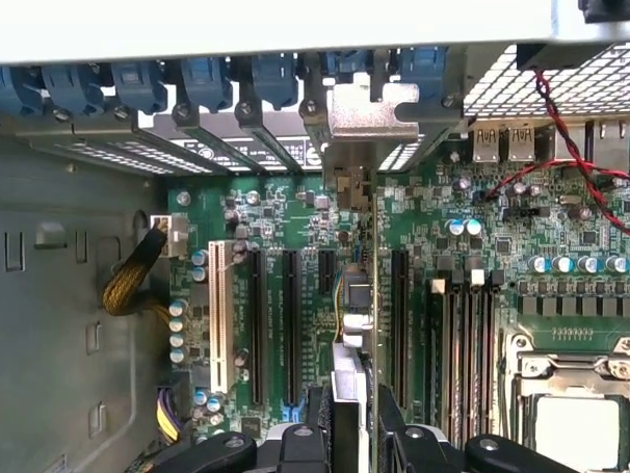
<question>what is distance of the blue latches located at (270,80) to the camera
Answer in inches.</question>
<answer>4.5 inches</answer>
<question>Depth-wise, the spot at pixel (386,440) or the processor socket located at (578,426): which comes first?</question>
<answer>the spot at pixel (386,440)</answer>
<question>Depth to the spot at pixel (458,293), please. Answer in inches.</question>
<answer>8.7 inches</answer>
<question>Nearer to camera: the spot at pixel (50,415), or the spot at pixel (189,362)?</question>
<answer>the spot at pixel (50,415)</answer>
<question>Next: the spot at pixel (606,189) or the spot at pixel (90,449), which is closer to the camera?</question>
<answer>the spot at pixel (90,449)</answer>
